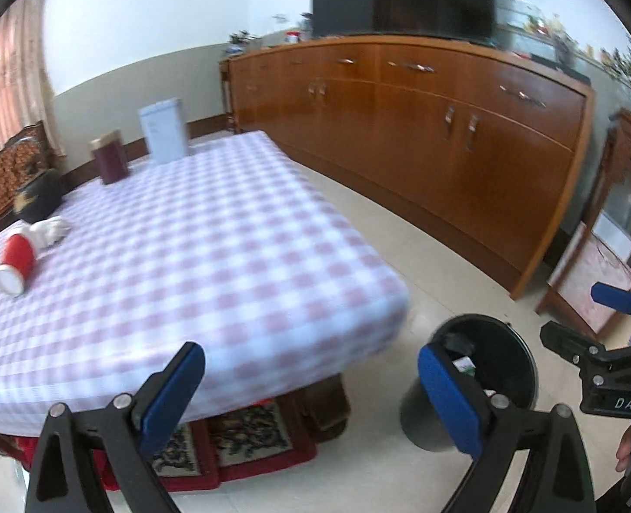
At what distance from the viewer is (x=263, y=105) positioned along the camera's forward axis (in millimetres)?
1629

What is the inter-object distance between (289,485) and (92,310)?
48.9 centimetres

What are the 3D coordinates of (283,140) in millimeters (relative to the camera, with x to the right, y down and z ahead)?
(-207, -766, 1626)

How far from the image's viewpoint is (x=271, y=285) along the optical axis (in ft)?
0.640

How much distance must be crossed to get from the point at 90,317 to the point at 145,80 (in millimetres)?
2647

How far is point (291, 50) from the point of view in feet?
3.752

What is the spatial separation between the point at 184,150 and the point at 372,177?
2.907 feet

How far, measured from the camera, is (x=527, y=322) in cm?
67.8

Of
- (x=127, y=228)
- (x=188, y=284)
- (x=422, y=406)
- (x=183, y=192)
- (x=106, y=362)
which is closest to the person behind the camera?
(x=106, y=362)

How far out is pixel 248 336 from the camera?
16.3 cm

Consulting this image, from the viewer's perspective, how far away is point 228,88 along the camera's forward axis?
207.2 cm

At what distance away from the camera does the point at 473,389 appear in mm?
70

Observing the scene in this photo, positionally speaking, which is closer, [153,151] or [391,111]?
[153,151]

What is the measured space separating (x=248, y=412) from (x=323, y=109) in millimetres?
1300

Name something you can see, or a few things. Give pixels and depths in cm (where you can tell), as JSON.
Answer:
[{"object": "checked bench", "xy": [212, 252], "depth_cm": 22.7}, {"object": "red paper cup", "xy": [17, 261]}]

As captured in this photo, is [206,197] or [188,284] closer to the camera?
[188,284]

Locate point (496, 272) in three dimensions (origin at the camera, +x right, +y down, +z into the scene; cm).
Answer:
(66.2, 4.8, 80.6)

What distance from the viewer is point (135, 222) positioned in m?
0.280
